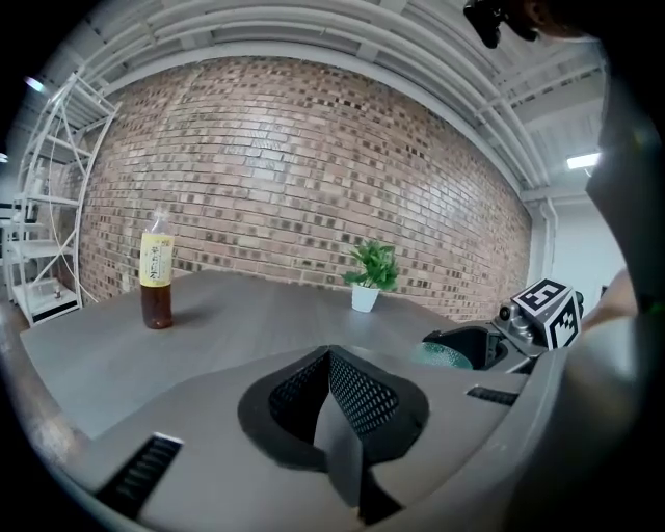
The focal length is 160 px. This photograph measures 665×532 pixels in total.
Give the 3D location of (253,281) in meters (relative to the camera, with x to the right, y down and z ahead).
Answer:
(-0.363, 0.074, 0.686)

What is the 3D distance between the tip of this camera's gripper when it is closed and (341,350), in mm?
14

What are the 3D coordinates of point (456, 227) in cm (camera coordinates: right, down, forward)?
(98.4, -30.0, 102.0)

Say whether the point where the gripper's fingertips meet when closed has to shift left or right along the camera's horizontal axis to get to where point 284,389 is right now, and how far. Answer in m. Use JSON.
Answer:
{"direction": "left", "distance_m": 0.030}

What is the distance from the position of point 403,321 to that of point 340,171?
0.804m

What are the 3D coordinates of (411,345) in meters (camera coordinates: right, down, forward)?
(0.214, 0.213, 0.362)

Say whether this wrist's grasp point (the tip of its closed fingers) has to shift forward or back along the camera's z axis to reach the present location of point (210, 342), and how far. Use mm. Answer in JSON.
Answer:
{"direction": "forward", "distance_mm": 113}

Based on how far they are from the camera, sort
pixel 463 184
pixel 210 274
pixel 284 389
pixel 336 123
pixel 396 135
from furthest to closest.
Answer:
pixel 463 184
pixel 396 135
pixel 336 123
pixel 210 274
pixel 284 389

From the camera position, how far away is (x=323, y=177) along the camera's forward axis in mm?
780

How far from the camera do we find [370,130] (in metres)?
0.800

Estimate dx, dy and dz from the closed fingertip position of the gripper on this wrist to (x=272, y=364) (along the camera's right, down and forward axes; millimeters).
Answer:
(-103, 109, 114)

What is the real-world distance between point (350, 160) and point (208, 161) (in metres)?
0.800

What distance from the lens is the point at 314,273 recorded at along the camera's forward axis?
82.7 cm

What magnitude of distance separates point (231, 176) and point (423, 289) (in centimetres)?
136.9

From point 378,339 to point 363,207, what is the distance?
0.701 meters

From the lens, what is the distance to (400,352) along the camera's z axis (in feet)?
1.061

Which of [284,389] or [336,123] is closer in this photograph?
[284,389]

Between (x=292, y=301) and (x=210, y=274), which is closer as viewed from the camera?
(x=292, y=301)

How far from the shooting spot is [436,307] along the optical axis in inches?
41.46

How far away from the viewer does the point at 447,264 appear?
103.1 centimetres

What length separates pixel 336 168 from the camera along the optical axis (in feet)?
2.585

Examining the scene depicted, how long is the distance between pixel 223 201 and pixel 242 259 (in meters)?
0.322

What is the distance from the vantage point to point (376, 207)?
86.2 centimetres

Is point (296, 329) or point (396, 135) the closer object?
point (296, 329)

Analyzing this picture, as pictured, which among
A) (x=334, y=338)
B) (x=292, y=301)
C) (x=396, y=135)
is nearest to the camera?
(x=334, y=338)

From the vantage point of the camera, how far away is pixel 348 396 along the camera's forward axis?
0.074 m

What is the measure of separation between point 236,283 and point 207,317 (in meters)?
0.325
